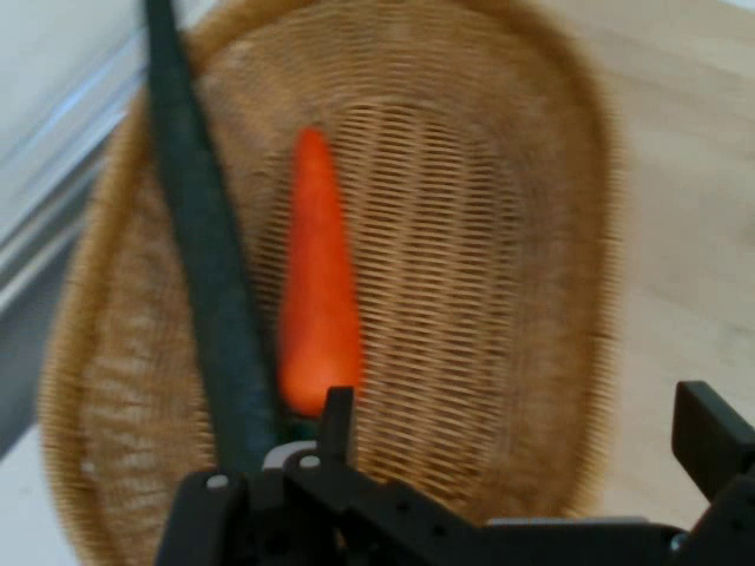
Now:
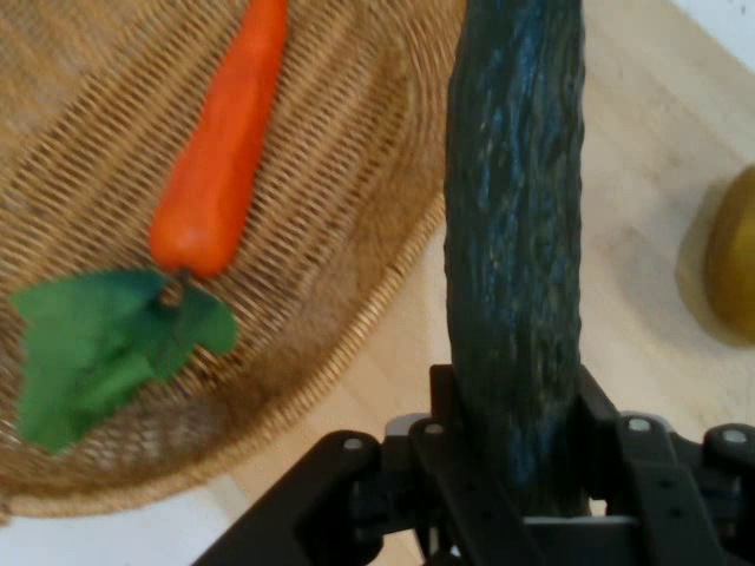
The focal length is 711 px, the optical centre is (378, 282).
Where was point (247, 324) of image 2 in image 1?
[463, 434]
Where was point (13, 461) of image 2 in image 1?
out of view
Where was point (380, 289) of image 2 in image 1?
[600, 360]
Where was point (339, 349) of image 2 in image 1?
[593, 430]
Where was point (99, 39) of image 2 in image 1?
hidden
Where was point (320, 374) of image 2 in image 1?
[586, 459]
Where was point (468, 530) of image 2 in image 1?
on the gripper
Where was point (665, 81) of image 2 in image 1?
[731, 65]
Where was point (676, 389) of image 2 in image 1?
out of view
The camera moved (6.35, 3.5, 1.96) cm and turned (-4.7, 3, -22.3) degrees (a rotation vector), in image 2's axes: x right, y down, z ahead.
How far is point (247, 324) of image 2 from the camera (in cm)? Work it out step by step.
Match in image 1: (463, 434)
Lens distortion: small
Without the rotation = (463, 434) rotated by (4.7, -3, 22.3) degrees = (374, 388)
Parallax in x = 374 - 247 = 127 px
Pixels from centre = 374 - 378 = -4 px
Depth = (focal length * move right - pixels from centre * move ahead) / parallax = (711 * 6.35 - (-4) * 1.96) / 127 = (4514.85 - (-7.84)) / 127 = 4522.69 / 127 = 35.6 cm
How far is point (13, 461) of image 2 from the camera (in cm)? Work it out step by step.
Match in image 1: out of view, so can't triangulate
Depth by eye: about 32.0 cm
